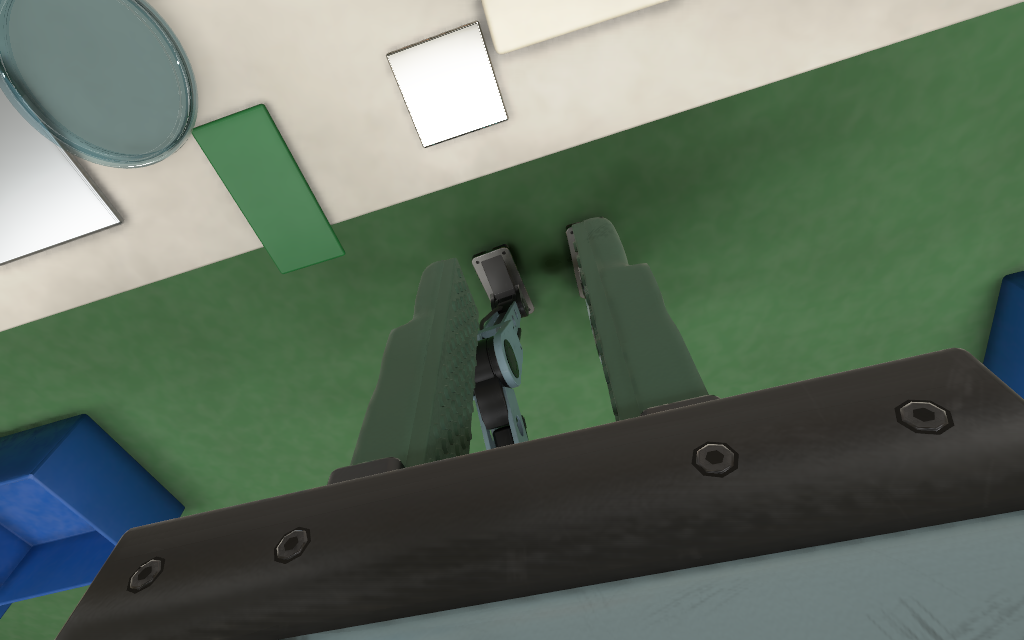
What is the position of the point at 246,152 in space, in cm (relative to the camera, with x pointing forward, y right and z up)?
(33.1, -16.3, 10.3)

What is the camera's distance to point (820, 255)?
1298mm

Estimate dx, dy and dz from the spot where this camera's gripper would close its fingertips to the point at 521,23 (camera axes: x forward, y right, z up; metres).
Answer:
(0.139, 0.002, 0.146)

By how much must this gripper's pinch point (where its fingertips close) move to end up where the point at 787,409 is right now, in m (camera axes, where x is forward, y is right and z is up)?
(-0.092, 0.028, -0.024)

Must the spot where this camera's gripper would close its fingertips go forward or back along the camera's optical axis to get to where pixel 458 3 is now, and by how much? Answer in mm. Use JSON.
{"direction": "forward", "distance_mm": 141}

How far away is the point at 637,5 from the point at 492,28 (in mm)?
78

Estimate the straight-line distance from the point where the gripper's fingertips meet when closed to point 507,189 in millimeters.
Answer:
1067

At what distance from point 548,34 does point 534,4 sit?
16mm

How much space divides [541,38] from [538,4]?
0.016 metres

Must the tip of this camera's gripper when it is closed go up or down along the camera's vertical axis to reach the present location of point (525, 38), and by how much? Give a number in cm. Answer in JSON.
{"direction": "up", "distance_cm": 14.0}

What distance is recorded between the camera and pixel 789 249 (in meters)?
1.287

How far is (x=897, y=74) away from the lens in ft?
3.521

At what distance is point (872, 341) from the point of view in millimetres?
1451

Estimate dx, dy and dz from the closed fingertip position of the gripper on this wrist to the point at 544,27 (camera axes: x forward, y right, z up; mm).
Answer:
(140, 15, 145)

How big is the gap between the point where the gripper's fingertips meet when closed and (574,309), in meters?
1.223

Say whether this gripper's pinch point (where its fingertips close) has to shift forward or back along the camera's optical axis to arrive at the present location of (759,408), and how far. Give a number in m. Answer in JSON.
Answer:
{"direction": "back", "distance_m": 0.091}

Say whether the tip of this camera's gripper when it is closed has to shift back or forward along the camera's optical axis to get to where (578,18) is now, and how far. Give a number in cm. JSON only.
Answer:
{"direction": "forward", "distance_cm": 13.8}

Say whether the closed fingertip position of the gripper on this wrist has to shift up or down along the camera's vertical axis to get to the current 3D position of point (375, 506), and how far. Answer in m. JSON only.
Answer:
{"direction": "down", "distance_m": 0.037}

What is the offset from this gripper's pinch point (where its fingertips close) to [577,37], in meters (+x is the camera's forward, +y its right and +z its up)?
(0.152, 0.034, 0.145)

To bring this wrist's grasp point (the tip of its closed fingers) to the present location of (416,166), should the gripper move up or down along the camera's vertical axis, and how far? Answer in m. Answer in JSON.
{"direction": "up", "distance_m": 0.084}
